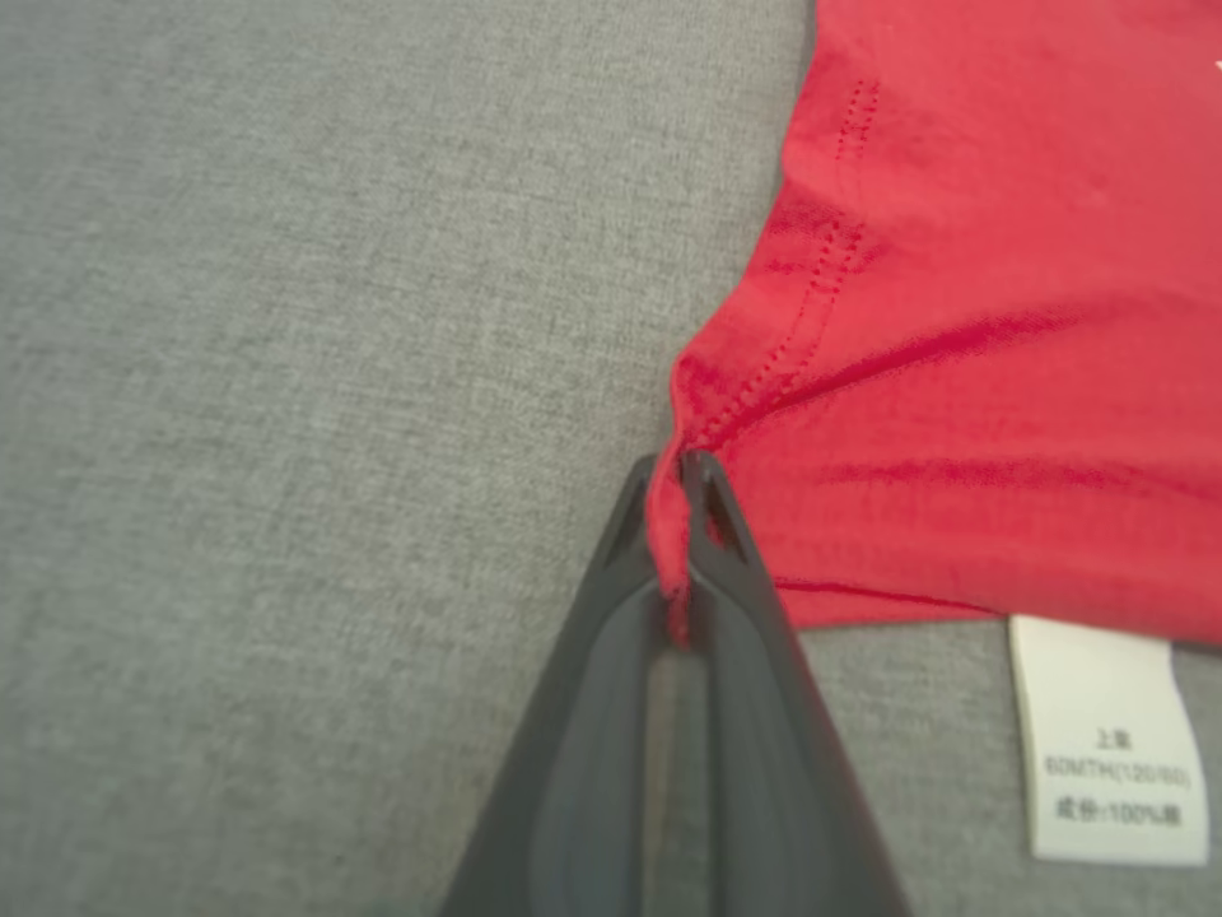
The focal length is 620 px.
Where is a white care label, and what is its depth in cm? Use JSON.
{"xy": [1111, 755], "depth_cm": 8.6}
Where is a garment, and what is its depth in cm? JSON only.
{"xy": [1072, 373], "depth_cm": 11.8}
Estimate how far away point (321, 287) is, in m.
0.108
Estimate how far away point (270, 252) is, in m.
0.110
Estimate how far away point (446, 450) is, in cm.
9.6
